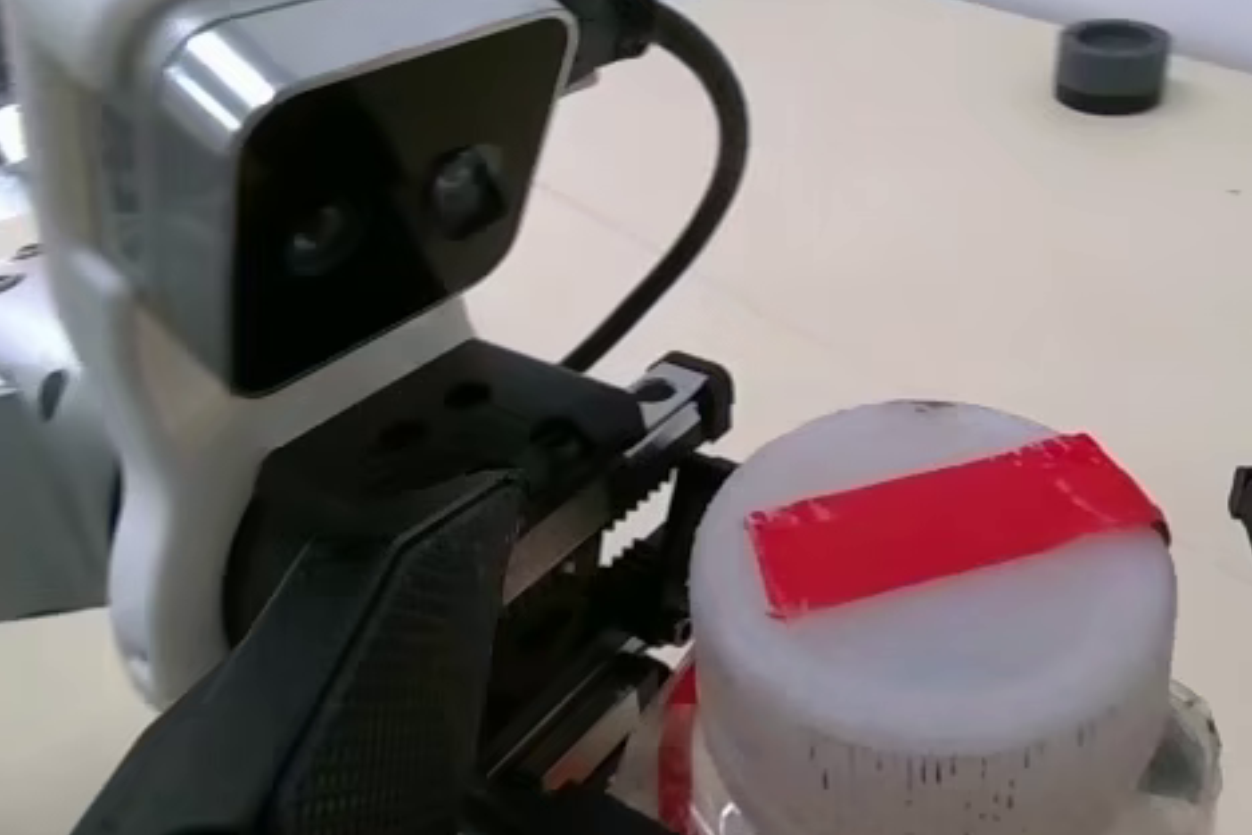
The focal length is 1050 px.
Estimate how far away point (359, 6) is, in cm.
9.6
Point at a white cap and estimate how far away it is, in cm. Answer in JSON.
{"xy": [932, 739], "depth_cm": 8.2}
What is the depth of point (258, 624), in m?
0.068
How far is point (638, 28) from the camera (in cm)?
13.0
